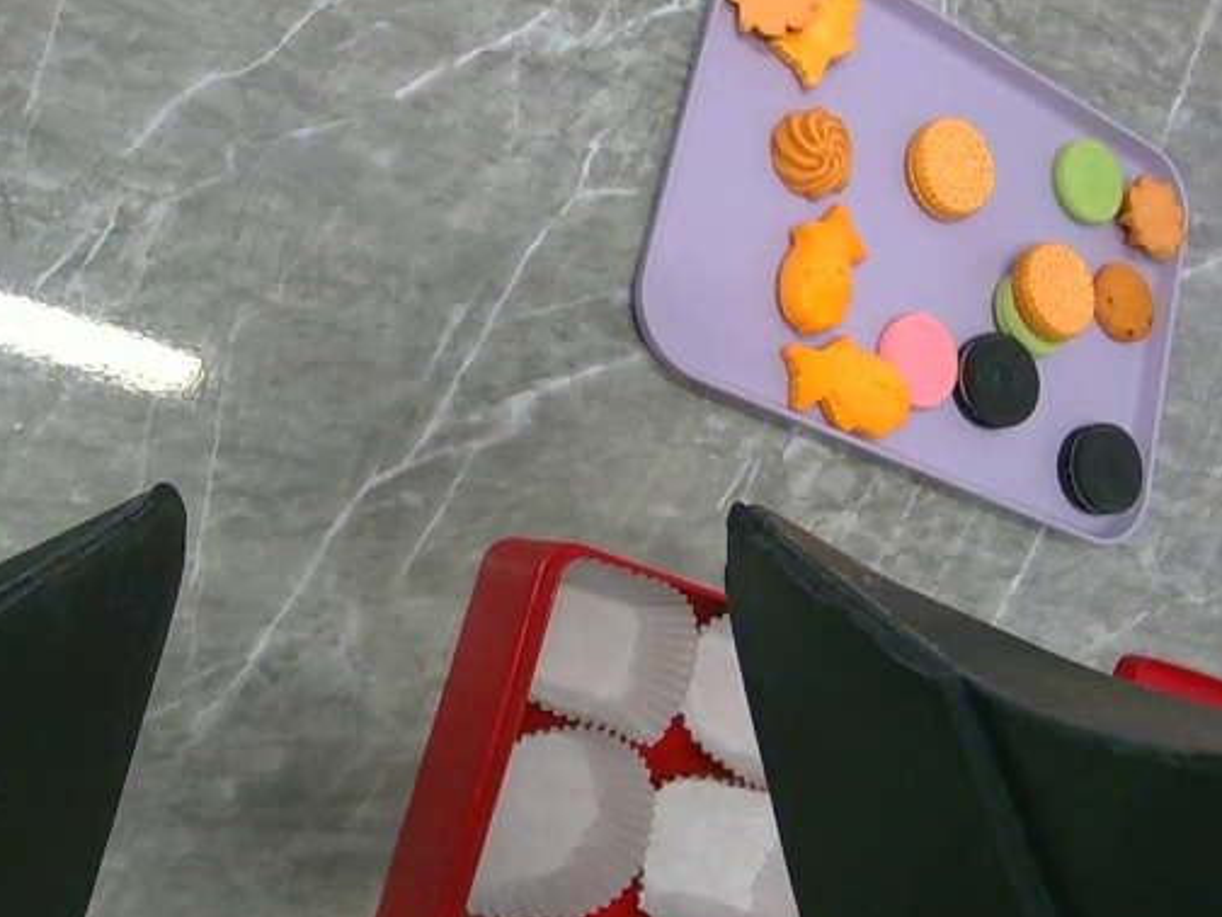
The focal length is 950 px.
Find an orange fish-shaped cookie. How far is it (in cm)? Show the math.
Pixel: (861, 394)
Edges: (784, 355), (907, 413)
Size in the image = √((907 − 784)² + (413 − 355)²) = 136 px
Real size ≈ 6.2 cm
Depth = focal length × real size / size in the image = 950 × 6.2 / 136 = 43.3 cm
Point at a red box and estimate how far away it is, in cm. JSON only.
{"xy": [483, 709], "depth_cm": 31.6}
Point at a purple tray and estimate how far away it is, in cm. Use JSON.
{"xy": [711, 321], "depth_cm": 40.9}
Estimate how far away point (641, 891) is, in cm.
34.9
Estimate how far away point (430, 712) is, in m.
0.352
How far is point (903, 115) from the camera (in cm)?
45.8
